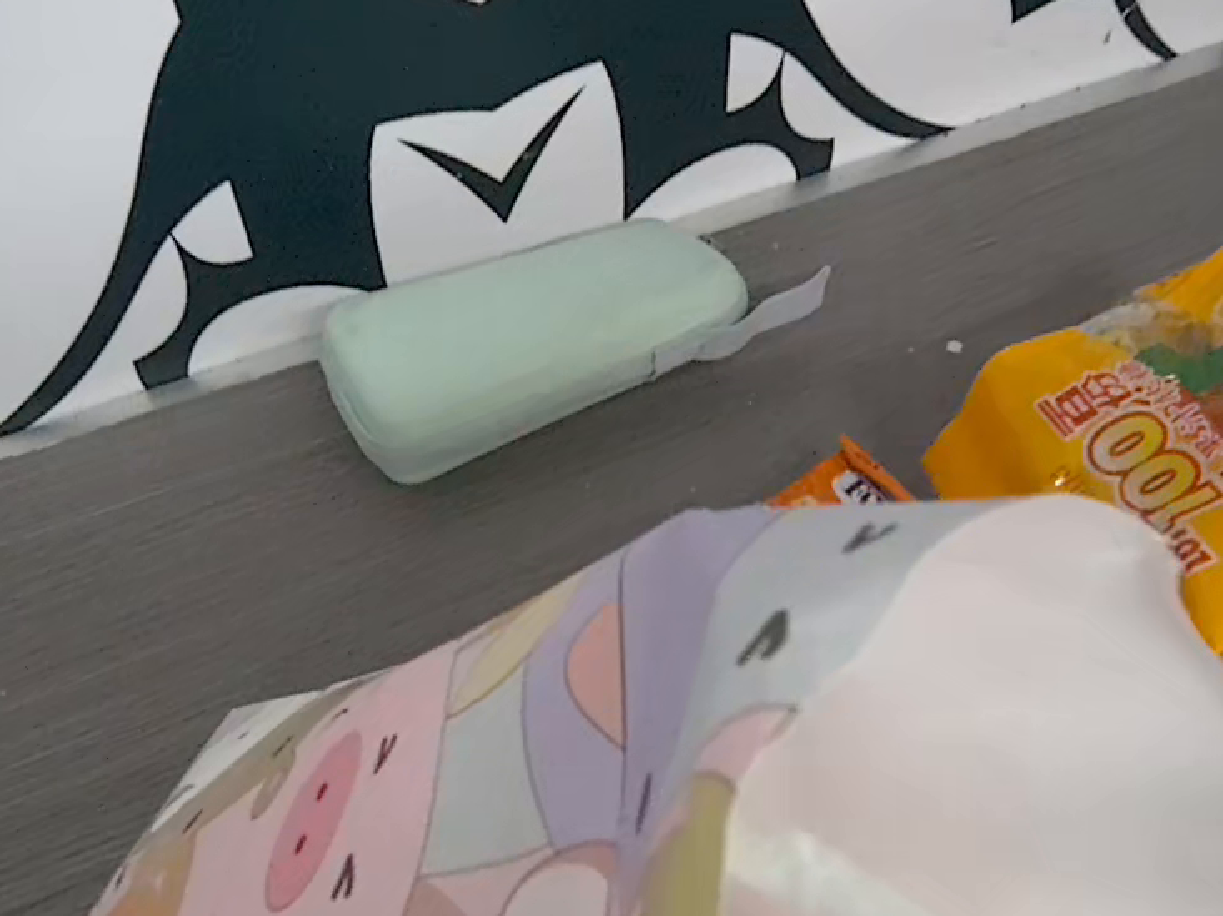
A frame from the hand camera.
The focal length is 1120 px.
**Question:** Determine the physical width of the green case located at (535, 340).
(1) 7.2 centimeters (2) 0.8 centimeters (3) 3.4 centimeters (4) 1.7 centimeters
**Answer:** (1)

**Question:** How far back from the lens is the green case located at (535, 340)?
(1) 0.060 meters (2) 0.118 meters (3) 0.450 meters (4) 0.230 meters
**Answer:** (3)

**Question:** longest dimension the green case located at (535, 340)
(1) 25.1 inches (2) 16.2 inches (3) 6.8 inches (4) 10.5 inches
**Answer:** (3)

